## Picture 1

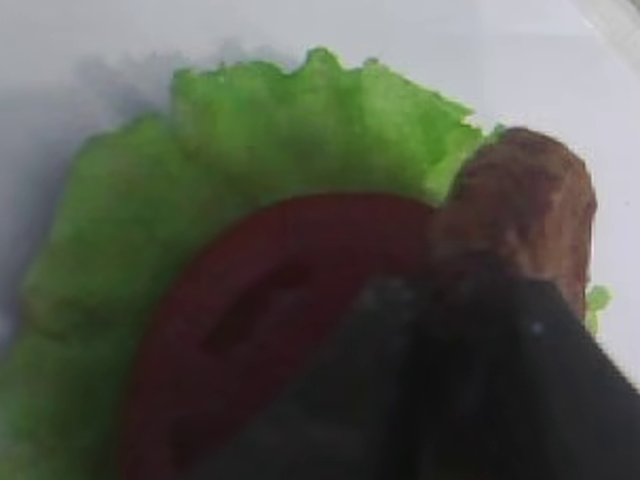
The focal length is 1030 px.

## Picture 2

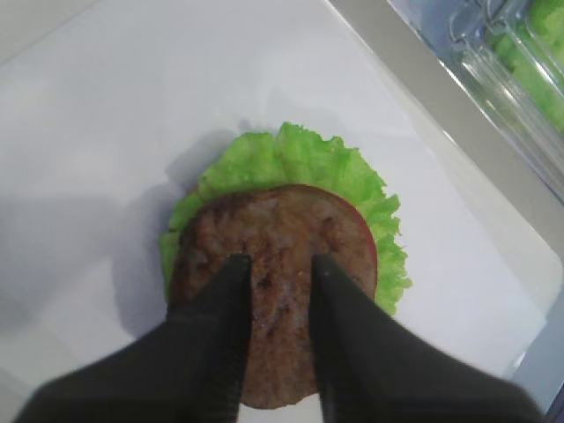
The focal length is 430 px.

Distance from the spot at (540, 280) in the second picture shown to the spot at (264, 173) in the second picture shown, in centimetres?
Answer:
The distance separating the spot at (264, 173) in the second picture shown and the spot at (540, 280) in the second picture shown is roughly 20.2 cm.
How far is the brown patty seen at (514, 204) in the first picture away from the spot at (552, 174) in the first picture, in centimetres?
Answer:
A string stretched from the brown patty seen at (514, 204) in the first picture to the spot at (552, 174) in the first picture would measure 1.2 cm.
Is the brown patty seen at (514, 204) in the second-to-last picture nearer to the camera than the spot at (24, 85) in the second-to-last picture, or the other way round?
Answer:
In the comparison between the spot at (24, 85) in the second-to-last picture and the brown patty seen at (514, 204) in the second-to-last picture, the closer to the camera is the brown patty seen at (514, 204) in the second-to-last picture.
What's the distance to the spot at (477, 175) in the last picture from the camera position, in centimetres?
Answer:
The estimated depth of the spot at (477, 175) in the last picture from the camera is 25.8 cm.
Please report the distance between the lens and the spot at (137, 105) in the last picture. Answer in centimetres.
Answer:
The camera depth at the spot at (137, 105) in the last picture is 18.8 cm.
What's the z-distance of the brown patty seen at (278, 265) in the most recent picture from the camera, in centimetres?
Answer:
The distance between the lens and the brown patty seen at (278, 265) in the most recent picture is 16.3 cm.
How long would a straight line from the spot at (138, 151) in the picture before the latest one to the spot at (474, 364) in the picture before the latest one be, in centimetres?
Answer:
The vector from the spot at (138, 151) in the picture before the latest one to the spot at (474, 364) in the picture before the latest one has a length of 9.2 cm.
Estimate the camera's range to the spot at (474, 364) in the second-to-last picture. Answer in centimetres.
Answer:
Relative to the camera, the spot at (474, 364) in the second-to-last picture sits at a depth of 11.4 cm.
